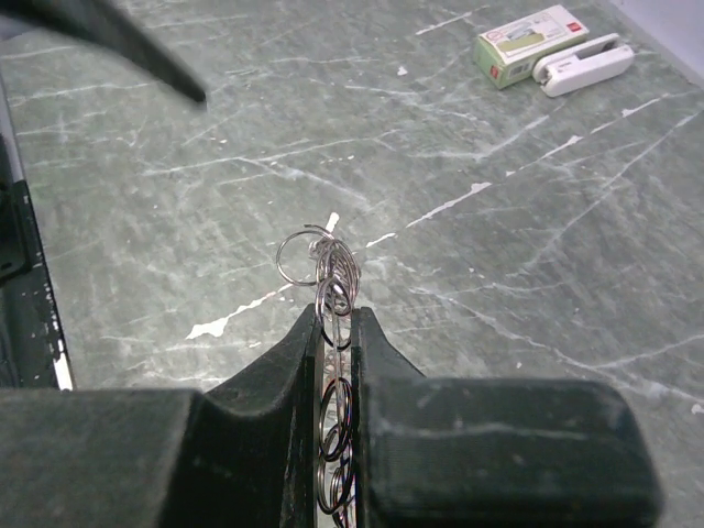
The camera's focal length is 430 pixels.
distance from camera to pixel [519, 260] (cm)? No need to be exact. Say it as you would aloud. Forty centimetres
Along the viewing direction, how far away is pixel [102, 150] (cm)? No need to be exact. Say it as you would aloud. Forty-eight centimetres
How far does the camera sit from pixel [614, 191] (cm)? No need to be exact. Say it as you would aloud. Forty-three centimetres
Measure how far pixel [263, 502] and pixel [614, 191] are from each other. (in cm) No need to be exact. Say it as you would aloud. Forty-six centimetres
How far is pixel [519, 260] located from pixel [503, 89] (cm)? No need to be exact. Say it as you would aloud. Twenty-one centimetres
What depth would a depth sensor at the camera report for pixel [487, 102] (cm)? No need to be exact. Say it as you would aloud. Forty-eight centimetres
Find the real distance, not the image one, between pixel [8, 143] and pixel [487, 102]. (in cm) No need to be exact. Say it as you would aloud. Fifty-five centimetres
